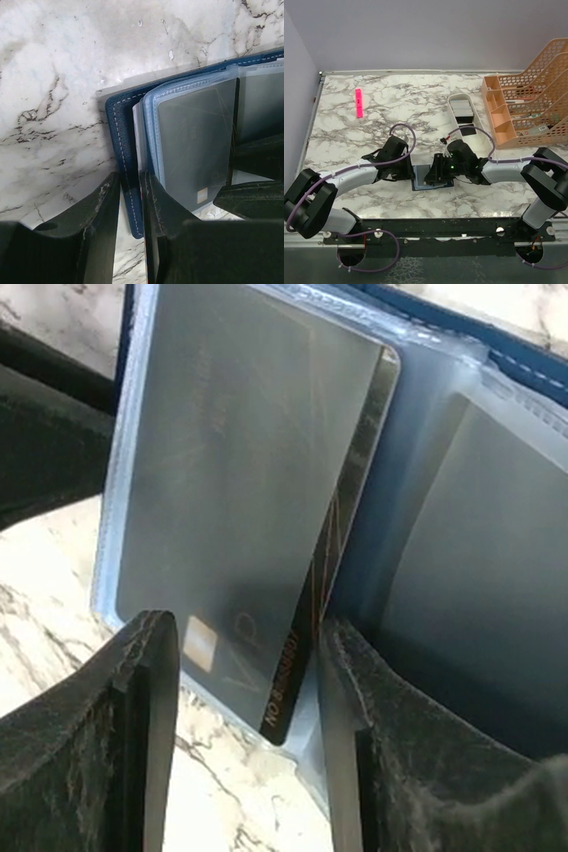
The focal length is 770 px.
**Please identify which of the chip at (237, 456) and the surface at (142, 646) is nearest the camera.**
The surface at (142, 646)

**How much distance lies between the surface at (397, 340) and the chip at (237, 456), point to point?**
3.9 cm

**How far does the surface at (397, 340) lie from the point of view of this shot?**
11.7 cm

**The surface at (210, 457) is less than 11 cm from camera, true?**
No

**Do you think the surface at (320, 765) or the surface at (469, 407) is closer to the camera?**
The surface at (469, 407)

**i need the depth for the surface at (194, 577)**
15.9 cm

**How far back from the lens is the surface at (120, 678)?**
10.6 cm

**Give an estimate of the distance between the surface at (194, 577) and the surface at (320, 765).**
4.7 cm

